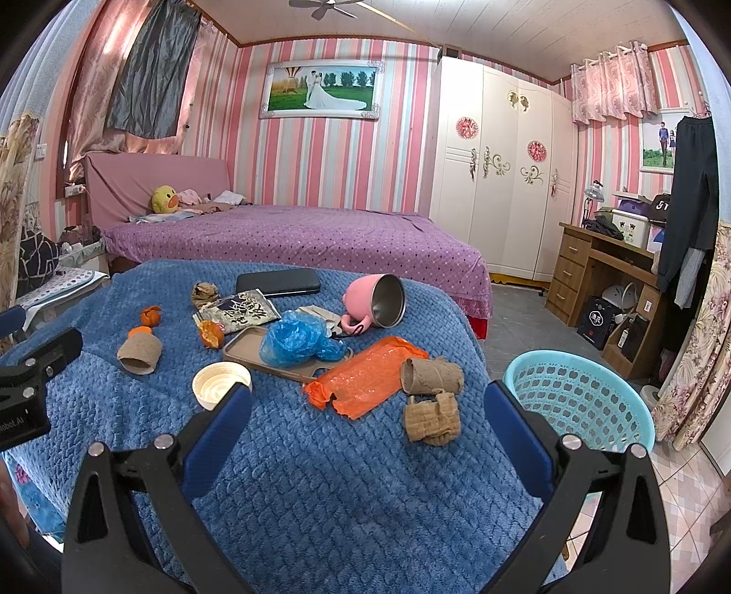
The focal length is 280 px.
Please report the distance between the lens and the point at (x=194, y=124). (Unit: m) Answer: 1.984 m
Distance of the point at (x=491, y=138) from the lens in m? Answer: 2.067 m
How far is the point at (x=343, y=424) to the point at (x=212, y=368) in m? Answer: 0.145 m
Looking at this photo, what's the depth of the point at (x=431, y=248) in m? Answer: 1.121 m
